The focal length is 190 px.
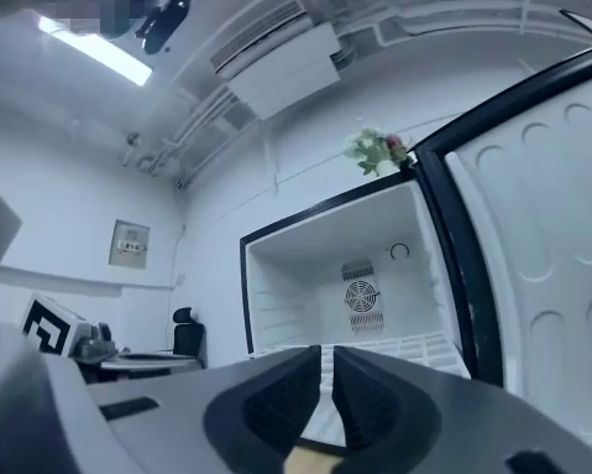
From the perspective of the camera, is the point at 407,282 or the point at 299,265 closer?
the point at 407,282

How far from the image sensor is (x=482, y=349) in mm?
106

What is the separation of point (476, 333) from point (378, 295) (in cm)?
31.2

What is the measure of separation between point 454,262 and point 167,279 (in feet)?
9.785

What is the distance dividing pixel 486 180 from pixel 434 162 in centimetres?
6.4

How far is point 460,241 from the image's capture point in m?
0.148

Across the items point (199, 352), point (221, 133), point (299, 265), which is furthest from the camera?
point (221, 133)

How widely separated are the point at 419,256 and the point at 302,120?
195.2 cm

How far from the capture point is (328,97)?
173.8 cm

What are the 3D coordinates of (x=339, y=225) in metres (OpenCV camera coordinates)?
(0.085, -0.023, 0.361)

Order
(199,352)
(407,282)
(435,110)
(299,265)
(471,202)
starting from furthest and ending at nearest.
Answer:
(199,352) → (435,110) → (299,265) → (407,282) → (471,202)

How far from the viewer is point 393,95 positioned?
4.254 ft

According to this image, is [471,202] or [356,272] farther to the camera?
[356,272]

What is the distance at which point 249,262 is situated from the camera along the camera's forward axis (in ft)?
1.406

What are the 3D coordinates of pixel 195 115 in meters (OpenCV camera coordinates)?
(-1.218, -1.437, 1.968)

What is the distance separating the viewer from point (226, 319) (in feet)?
5.531

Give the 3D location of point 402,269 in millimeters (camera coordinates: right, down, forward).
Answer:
(258, 76, 401)

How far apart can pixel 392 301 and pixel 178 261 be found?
2864 mm

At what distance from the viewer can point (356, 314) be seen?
441mm

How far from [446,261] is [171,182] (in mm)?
3615

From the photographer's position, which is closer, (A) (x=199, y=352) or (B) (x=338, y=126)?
(B) (x=338, y=126)

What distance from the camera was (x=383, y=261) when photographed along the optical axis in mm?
435

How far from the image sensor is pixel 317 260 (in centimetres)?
54.1
